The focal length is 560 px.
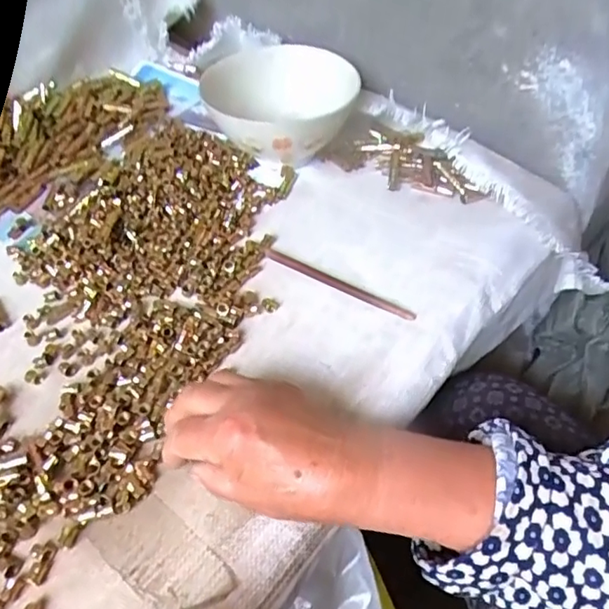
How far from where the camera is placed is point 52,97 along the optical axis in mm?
621

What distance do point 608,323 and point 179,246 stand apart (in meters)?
0.496

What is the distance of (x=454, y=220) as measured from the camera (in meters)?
0.486

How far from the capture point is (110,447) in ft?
1.186

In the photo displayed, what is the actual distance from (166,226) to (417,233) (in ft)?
0.734

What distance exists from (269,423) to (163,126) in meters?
0.433

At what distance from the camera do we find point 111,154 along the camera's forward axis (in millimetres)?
609

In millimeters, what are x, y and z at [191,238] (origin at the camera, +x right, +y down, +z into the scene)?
(-100, -58, 495)

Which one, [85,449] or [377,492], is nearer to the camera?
[377,492]

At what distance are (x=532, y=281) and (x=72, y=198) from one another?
0.439m

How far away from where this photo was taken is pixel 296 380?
395mm

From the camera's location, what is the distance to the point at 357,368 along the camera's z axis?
38.8cm

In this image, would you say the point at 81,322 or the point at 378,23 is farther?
the point at 378,23

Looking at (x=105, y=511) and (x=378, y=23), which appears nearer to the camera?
(x=105, y=511)

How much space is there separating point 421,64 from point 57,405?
0.455m

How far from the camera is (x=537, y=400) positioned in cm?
38.8

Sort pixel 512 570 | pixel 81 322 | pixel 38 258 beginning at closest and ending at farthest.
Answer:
pixel 512 570 → pixel 81 322 → pixel 38 258

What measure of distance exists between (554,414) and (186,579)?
10.19 inches

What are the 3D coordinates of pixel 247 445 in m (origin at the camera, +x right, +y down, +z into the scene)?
(-0.030, 0.073, 0.292)

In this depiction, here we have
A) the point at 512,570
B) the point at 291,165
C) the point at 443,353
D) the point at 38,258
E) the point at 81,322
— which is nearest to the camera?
the point at 512,570

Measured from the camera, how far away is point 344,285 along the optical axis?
44.3cm

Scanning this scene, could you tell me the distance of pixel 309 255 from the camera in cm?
48.0

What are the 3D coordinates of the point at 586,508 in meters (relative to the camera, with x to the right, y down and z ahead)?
(0.146, 0.105, 0.289)
